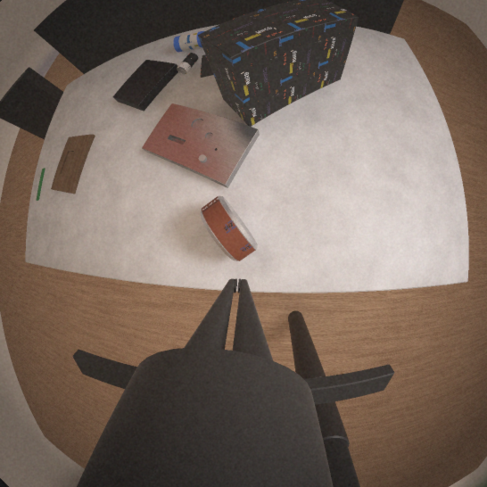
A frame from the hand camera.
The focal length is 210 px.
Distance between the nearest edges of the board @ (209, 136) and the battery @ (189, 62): 10 centimeters
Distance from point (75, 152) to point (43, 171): 19 centimeters
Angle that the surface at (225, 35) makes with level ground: 0°
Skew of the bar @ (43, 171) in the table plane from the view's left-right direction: 89°
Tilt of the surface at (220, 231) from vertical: 81°
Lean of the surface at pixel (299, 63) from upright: 0°
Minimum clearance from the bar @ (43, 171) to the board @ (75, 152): 9 centimeters
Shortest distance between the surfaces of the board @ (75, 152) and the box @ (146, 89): 10 centimeters
